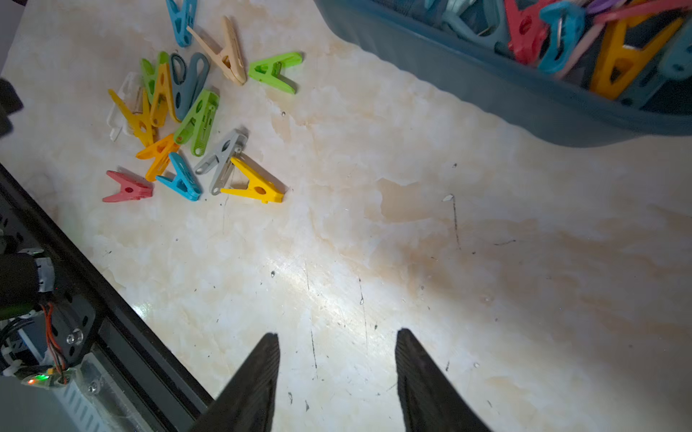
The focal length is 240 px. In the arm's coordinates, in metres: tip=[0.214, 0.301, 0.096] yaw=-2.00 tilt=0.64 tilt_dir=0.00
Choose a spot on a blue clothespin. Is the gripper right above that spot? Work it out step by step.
Blue clothespin: pixel (183, 183)
Spot straight below the gripper: (375, 298)
Offset right in the picture ≈ -0.180 m
Offset up in the picture ≈ 0.088 m
Picture right, in the arm's axes = (cos(yaw), sin(yaw)) = (cos(-2.00), sin(-2.00)) = (-0.416, -0.909)
Picture up, in the arm's axes = (-sin(yaw), cos(yaw)) = (0.909, -0.416)
Move = offset right × picture right + offset up × picture up = -0.180 × (-0.416, -0.909) + 0.088 × (0.909, -0.416) = (0.155, 0.127) m
Goal = tip + move = (0.214, 0.301) + (0.155, 0.127) = (0.369, 0.428) m
Distance to move = √(0.155² + 0.127²) = 0.200 m
Lined up (within 0.02 m)? 0.200 ≥ 0.02, so no
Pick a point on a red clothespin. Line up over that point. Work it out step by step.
Red clothespin: pixel (135, 191)
Spot straight below the gripper: (375, 298)
Offset right in the picture ≈ -0.233 m
Offset up in the picture ≈ 0.082 m
Picture right, in the arm's axes = (cos(yaw), sin(yaw)) = (cos(-2.00), sin(-2.00)) = (-0.416, -0.909)
Picture up, in the arm's axes = (-sin(yaw), cos(yaw)) = (0.909, -0.416)
Move = offset right × picture right + offset up × picture up = -0.233 × (-0.416, -0.909) + 0.082 × (0.909, -0.416) = (0.171, 0.178) m
Goal = tip + move = (0.214, 0.301) + (0.171, 0.178) = (0.385, 0.479) m
Distance to move = √(0.171² + 0.178²) = 0.247 m
Already lined up (within 0.02 m)? 0.247 ≥ 0.02, so no
